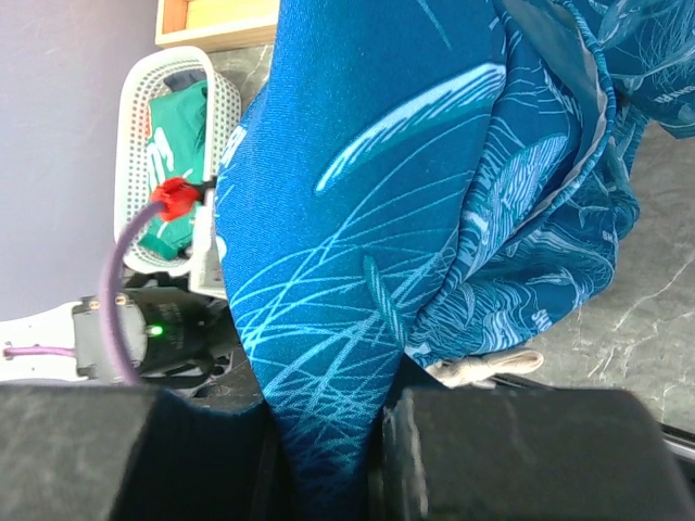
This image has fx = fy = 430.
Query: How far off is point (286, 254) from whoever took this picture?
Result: The depth is 7.0 cm.
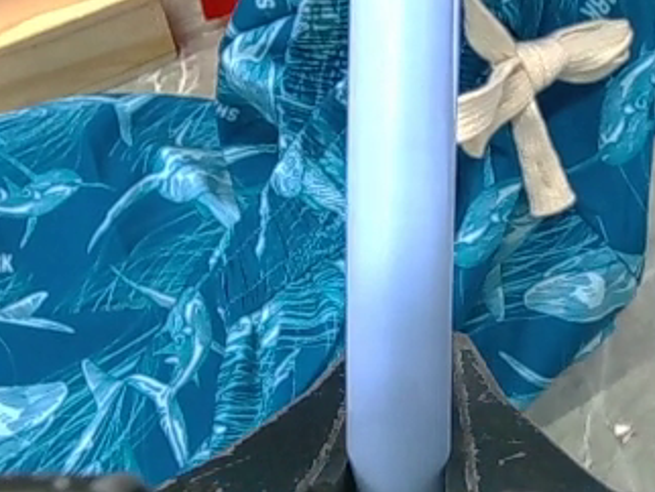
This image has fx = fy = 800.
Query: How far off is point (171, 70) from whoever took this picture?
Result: The depth is 50.1 cm.
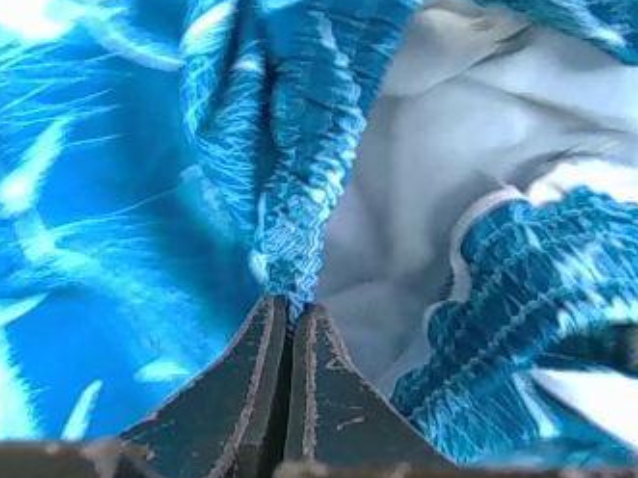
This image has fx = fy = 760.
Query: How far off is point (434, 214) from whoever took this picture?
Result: The depth is 22.3 cm.
